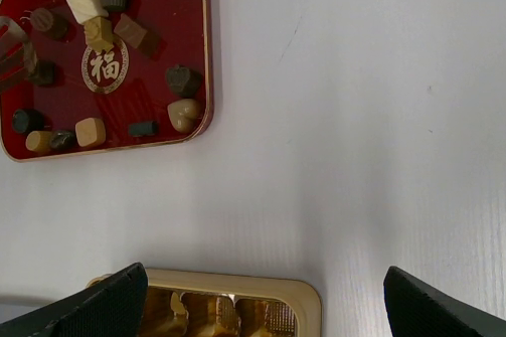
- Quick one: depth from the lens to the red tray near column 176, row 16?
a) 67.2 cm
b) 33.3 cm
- b)
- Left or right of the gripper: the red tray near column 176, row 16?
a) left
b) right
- a)
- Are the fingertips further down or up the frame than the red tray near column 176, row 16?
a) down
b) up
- a)
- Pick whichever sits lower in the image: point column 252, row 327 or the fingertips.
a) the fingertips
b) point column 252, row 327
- b)
